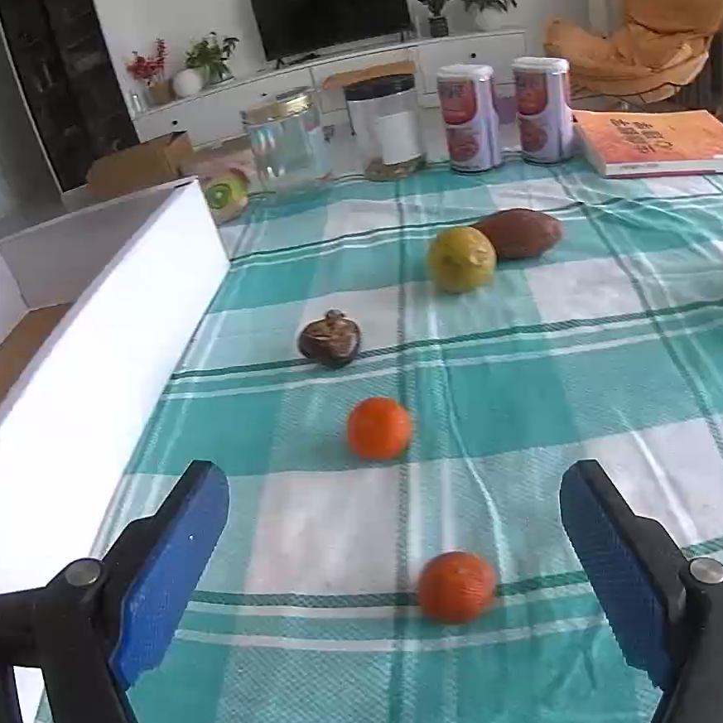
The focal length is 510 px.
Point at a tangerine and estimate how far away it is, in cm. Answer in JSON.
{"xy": [376, 425], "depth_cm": 26.5}
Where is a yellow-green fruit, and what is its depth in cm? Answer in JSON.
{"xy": [464, 260], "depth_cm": 35.9}
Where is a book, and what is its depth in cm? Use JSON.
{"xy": [624, 144], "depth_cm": 50.4}
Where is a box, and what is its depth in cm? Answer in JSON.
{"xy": [160, 159], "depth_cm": 254.4}
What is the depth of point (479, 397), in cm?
29.9
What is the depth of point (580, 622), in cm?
18.1
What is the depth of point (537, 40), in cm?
248.9
